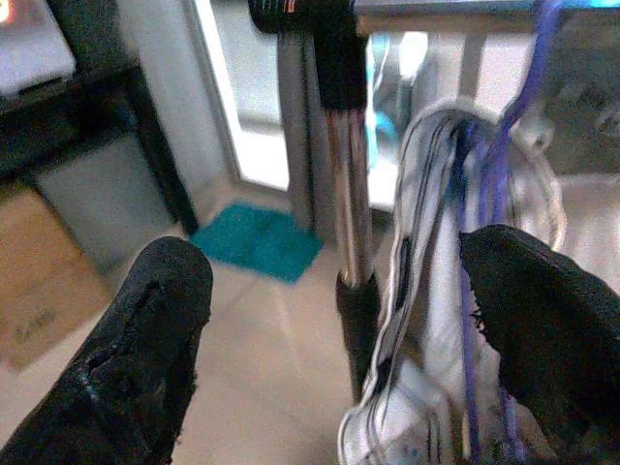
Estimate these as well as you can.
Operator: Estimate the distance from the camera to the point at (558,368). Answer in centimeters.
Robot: 7 centimeters.
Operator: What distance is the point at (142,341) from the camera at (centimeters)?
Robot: 7 centimeters.
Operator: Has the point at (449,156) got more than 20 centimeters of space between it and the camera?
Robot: Yes.
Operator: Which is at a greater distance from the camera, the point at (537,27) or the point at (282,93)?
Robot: The point at (282,93).
